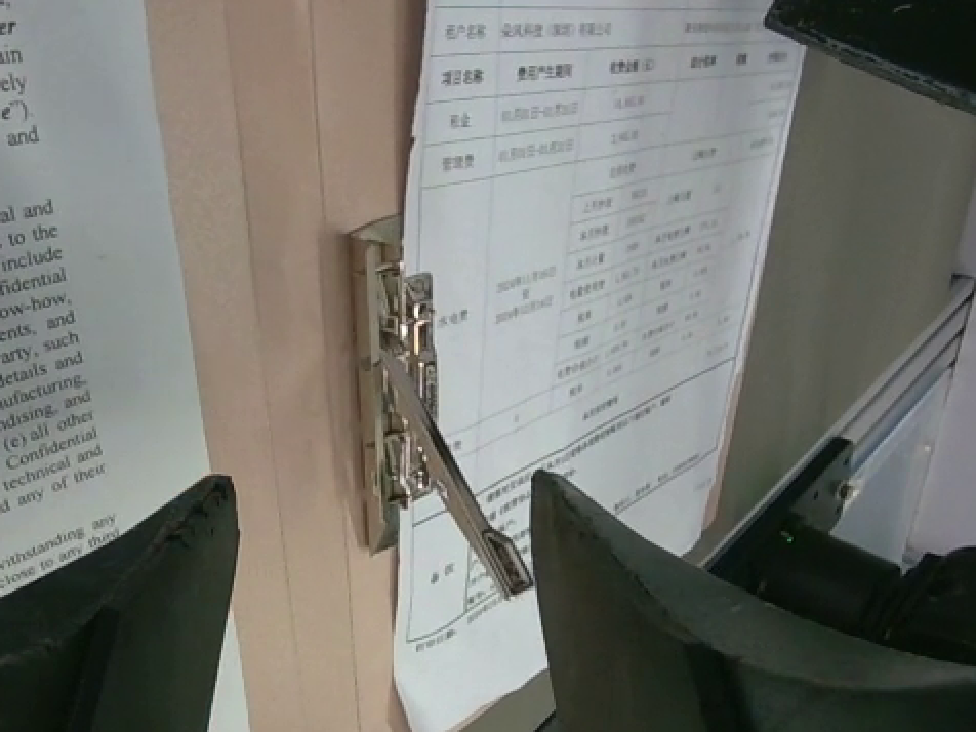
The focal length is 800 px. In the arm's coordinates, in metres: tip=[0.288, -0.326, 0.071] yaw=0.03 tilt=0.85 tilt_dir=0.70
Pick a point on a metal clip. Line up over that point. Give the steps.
Metal clip: at (409, 456)
Spot straight below the gripper: (230, 410)
Gap right in the image ≈ 0.054 m
Gap up in the image ≈ -0.029 m
Image right, in the arm's axes = (cos(yaw), sin(yaw)) = (cos(0.03), sin(0.03)) = (1.000, 0.030)
Image up, in the arm's axes = (-sin(yaw), cos(yaw)) = (-0.030, 1.000)
Move = gap right × image right + gap up × image up = 0.054 × (1.000, 0.030) + (-0.029) × (-0.030, 1.000) = (0.055, -0.027) m
New position = tip + move = (0.288, -0.326) + (0.055, -0.027) = (0.343, -0.353) m
Distance to move = √(0.055² + (-0.027)²) = 0.061 m
Lined up before moving (within 0.02 m)? 0.061 ≥ 0.02, so no
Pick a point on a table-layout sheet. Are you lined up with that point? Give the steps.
Table-layout sheet: at (607, 91)
Spot straight below the gripper: (230, 410)
Gap right in the image ≈ 0.132 m
Gap up in the image ≈ 0.067 m
Image right, in the arm's axes = (cos(yaw), sin(yaw)) = (cos(0.03), sin(0.03)) = (1.000, 0.030)
Image up, in the arm's axes = (-sin(yaw), cos(yaw)) = (-0.030, 1.000)
Move = gap right × image right + gap up × image up = 0.132 × (1.000, 0.030) + 0.067 × (-0.030, 1.000) = (0.130, 0.071) m
New position = tip + move = (0.288, -0.326) + (0.130, 0.071) = (0.418, -0.255) m
Distance to move = √(0.130² + 0.071²) = 0.148 m
Lined up (within 0.02 m)? 0.148 ≥ 0.02, so no
